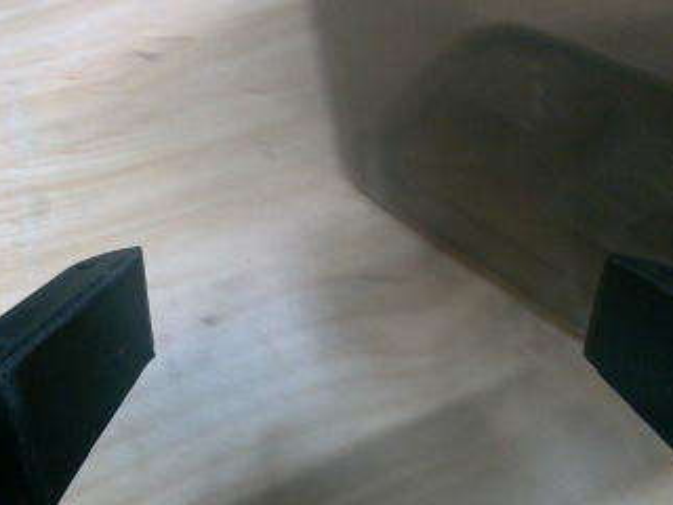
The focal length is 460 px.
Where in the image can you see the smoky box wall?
(533, 135)

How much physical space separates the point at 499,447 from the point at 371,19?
0.631 ft

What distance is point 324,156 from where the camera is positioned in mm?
177

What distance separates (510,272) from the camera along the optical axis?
149 mm

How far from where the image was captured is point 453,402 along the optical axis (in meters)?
0.13

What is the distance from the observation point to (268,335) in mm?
142

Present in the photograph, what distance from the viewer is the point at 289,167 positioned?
175 mm

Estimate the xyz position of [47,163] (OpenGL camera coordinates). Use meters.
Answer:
(-0.119, 0.037, -0.182)

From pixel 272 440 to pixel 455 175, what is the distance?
111 millimetres

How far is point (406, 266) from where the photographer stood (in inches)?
5.98

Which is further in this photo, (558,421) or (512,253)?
(512,253)

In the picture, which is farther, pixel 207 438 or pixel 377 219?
pixel 377 219

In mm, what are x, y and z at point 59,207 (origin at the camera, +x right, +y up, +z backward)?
(-106, 17, -171)

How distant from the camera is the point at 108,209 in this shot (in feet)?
0.56

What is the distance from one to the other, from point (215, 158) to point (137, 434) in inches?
4.05

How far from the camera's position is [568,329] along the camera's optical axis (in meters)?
0.14

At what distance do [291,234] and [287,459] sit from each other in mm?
72
